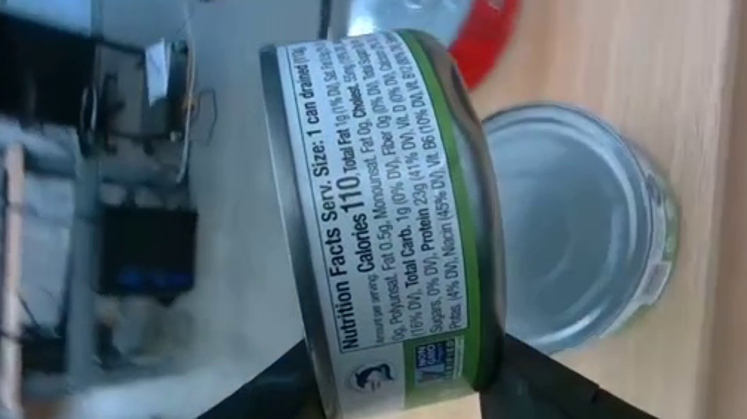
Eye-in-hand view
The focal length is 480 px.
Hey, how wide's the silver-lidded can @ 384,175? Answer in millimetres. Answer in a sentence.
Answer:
In reality, the silver-lidded can @ 384,175 is 32 millimetres wide.
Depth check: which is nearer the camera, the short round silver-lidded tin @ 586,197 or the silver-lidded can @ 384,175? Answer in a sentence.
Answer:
For the short round silver-lidded tin @ 586,197 versus the silver-lidded can @ 384,175, closer to the camera is the silver-lidded can.
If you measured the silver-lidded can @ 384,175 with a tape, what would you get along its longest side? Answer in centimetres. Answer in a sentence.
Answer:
Physically, the silver-lidded can @ 384,175 is about 6.6 centimetres in length.
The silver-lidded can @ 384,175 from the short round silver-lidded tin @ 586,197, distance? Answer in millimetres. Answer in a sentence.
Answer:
The estimated distance from the short round silver-lidded tin @ 586,197 to the silver-lidded can @ 384,175 is 90 millimetres.
